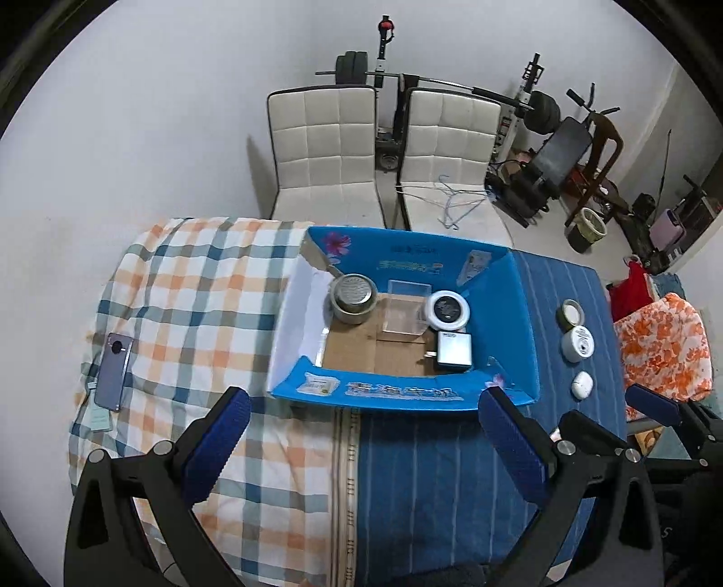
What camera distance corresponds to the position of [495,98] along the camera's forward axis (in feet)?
4.121

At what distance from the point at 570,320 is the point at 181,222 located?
90.0cm

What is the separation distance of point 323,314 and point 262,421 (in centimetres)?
19.7

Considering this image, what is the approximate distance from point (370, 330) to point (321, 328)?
0.079 meters

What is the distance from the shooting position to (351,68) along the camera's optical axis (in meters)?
1.151

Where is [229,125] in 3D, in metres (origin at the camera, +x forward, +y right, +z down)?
(0.768, -0.488, -0.664)

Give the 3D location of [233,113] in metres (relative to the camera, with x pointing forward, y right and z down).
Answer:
(0.758, -0.481, -0.720)

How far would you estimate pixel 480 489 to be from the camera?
33.4 cm

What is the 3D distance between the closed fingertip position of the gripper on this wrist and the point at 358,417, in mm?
286

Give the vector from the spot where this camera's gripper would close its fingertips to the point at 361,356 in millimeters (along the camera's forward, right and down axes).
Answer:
(296, -2, 43)

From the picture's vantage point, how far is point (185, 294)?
45.9 cm

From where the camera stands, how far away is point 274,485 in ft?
1.092

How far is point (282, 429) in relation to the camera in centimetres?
37.2

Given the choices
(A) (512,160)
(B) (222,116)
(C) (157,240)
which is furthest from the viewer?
(A) (512,160)

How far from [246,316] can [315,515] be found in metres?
0.345

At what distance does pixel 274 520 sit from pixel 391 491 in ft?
0.602

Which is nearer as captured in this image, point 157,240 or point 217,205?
point 157,240

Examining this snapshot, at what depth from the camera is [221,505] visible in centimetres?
30.7

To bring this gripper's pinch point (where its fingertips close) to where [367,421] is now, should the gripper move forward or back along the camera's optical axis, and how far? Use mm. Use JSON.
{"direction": "forward", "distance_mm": 254}

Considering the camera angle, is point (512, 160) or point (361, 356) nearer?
point (361, 356)

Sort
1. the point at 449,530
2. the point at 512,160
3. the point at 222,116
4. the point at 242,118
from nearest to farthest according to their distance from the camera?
1. the point at 449,530
2. the point at 222,116
3. the point at 242,118
4. the point at 512,160

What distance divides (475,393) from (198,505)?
0.463 m

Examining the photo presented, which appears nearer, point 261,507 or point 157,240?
point 261,507

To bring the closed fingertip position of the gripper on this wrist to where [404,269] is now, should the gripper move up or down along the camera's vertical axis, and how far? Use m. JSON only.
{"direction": "up", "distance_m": 0.096}

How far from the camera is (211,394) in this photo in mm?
387

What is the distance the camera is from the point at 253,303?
1.524 ft

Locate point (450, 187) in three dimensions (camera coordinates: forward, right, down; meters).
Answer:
(1.072, 0.377, -0.516)
